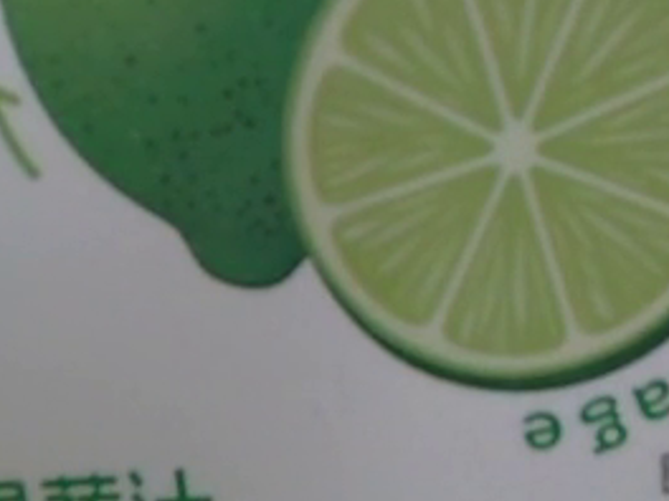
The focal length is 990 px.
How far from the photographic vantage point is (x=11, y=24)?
4.4 cm

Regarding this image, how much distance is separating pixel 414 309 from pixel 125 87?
1.6cm

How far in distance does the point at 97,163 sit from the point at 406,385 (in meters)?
0.018

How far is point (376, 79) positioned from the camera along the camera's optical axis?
4.3 centimetres

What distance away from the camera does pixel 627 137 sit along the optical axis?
0.137ft

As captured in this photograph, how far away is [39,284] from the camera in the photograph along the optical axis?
0.048 metres

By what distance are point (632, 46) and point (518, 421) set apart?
0.018m

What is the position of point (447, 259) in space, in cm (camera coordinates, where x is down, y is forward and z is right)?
(0.0, 4.5, 0.5)

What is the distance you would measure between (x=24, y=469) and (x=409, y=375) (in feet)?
0.064

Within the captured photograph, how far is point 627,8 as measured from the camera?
40mm

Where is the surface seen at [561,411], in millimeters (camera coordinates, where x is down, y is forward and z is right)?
(8, 47, 11)

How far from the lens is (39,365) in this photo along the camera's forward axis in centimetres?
4.9

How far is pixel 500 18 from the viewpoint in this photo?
0.135 feet

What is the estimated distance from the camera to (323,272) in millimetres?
46

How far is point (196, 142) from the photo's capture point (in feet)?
0.147

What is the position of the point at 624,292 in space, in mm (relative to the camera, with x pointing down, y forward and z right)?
(2, 44, 13)
